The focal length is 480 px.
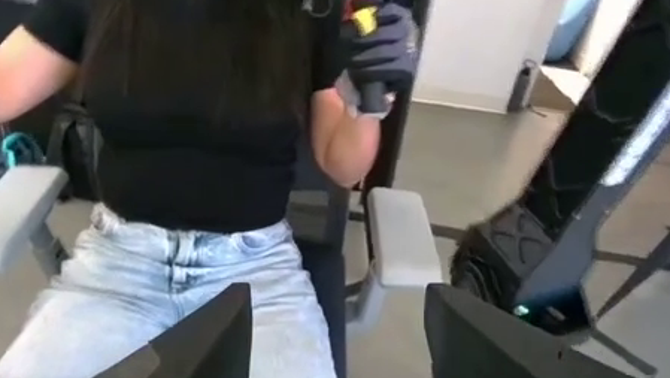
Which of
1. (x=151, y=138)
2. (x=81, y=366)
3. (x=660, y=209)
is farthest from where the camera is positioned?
(x=660, y=209)

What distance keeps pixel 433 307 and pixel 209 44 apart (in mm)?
613

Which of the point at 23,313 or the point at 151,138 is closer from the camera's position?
the point at 151,138

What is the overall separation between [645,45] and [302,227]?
0.790 meters

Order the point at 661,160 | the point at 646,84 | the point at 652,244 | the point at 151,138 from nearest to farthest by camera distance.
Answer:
the point at 646,84, the point at 151,138, the point at 652,244, the point at 661,160

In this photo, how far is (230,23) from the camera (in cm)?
65.2

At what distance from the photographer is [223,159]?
0.668m

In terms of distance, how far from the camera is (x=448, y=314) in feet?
0.299

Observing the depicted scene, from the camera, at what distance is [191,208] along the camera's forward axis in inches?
26.35

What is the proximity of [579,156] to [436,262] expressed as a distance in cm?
45.6

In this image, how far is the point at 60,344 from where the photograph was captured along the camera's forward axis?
1.894ft

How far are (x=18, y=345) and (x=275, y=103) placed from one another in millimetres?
463

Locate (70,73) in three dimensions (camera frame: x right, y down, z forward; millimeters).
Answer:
(-409, -178, 726)

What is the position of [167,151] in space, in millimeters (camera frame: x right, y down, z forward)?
(-231, -51, 656)

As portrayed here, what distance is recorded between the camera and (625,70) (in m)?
0.268

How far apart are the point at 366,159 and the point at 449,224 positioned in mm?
1434

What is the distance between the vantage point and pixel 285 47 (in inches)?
26.37

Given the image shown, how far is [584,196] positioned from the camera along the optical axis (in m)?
0.294

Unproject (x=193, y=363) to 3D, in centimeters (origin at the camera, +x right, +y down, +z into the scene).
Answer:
(-2.0, 2.4, 6.5)

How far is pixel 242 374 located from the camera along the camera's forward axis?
8.9 cm

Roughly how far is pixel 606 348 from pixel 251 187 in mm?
1486

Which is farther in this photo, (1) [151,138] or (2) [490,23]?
(2) [490,23]

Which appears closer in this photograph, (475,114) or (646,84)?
(646,84)
